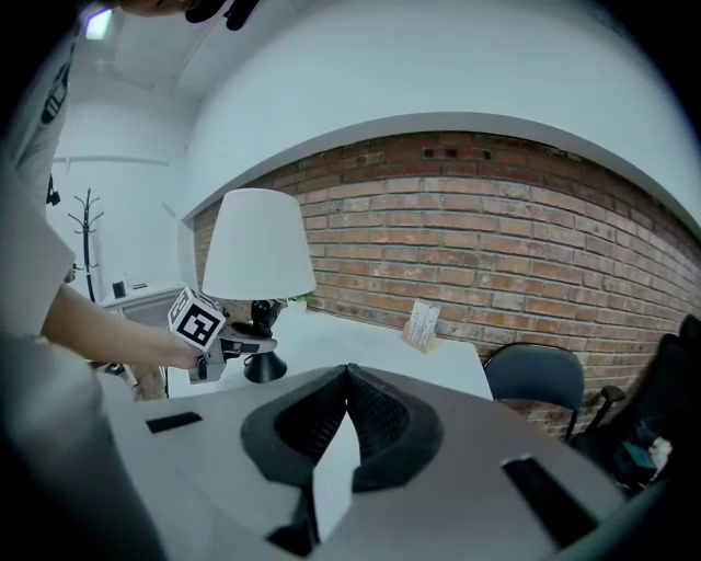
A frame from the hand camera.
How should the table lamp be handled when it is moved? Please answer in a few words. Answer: Hold the base, not the shade.
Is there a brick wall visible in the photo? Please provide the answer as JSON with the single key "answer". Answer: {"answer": "yes"}
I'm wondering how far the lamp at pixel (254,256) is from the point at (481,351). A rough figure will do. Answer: It's about 27 inches.
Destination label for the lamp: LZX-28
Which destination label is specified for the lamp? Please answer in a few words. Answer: LZX-28
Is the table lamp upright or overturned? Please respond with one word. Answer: Upright
